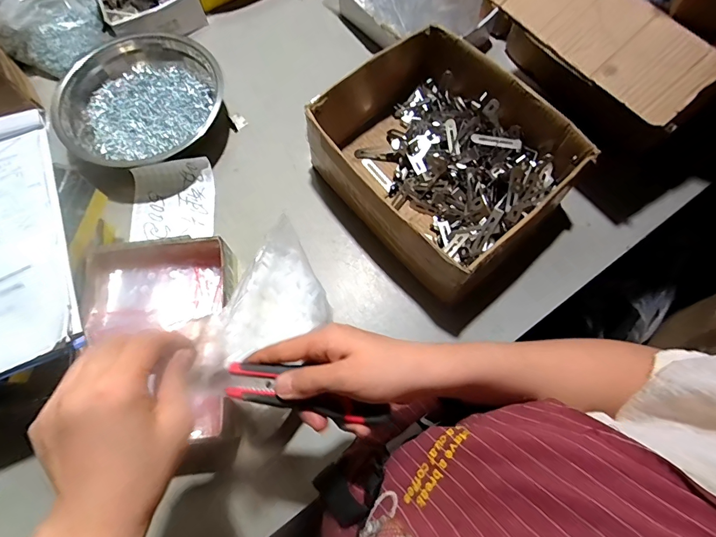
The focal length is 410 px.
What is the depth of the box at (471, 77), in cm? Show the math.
Edges: (359, 66), (530, 237)
Physical size ≈ 34.6 cm
Apparent size = sqrt((530 - 359)^2 + (237 - 66)^2) = 242 px
Distance = focal length * physical size / apparent size = 410 * 34.6 / 242 = 58.6 cm
